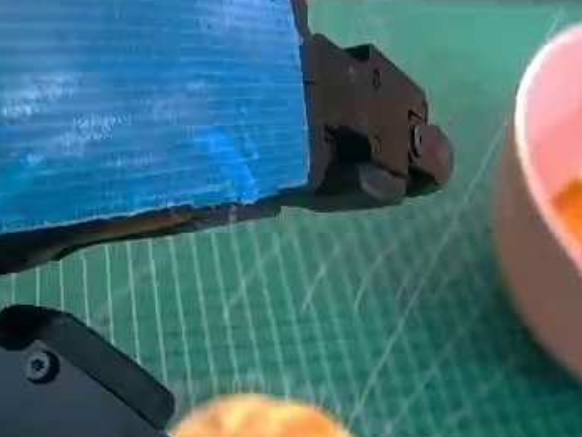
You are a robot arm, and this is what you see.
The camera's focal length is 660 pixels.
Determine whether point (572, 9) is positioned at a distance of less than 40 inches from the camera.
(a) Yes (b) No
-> a
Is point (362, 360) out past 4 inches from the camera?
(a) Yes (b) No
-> a
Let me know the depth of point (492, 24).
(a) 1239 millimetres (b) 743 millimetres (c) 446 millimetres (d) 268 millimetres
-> c
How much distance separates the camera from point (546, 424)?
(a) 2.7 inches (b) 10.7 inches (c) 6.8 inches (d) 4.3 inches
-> b
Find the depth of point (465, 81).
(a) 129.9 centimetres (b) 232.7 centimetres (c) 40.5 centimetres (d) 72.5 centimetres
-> c
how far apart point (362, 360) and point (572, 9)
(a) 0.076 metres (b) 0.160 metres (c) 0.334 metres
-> c
